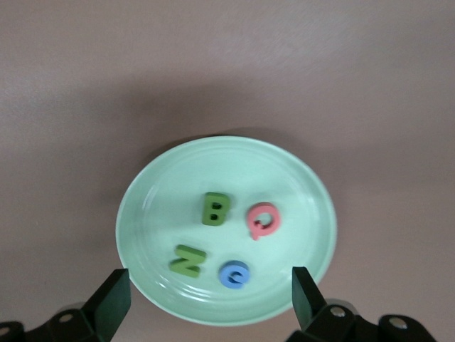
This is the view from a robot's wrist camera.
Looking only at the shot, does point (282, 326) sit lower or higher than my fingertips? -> Lower.
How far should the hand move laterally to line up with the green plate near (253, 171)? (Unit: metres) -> 0.034m right.
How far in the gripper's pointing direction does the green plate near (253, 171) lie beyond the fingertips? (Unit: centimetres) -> 9.2cm.
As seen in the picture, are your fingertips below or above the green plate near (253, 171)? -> Below.
